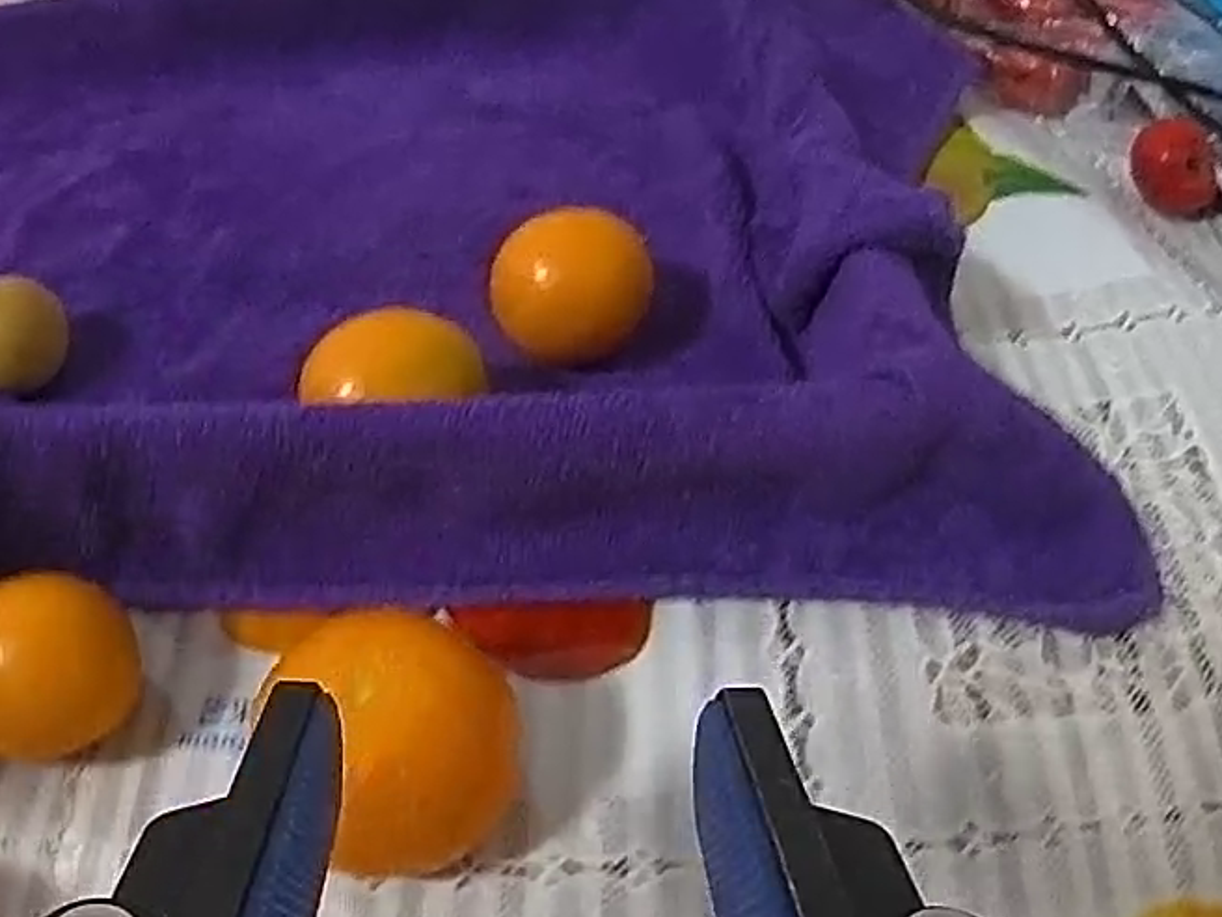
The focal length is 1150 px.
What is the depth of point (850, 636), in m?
0.193
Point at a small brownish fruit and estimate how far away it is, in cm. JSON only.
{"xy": [10, 332], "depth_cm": 23.4}
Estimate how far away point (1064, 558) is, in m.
0.190
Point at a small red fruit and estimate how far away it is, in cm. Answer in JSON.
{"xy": [1176, 164], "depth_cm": 26.6}
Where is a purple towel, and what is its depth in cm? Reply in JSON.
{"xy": [310, 127], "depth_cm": 32.2}
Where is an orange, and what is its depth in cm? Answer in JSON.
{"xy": [407, 740], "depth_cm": 15.5}
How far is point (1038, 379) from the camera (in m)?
0.235
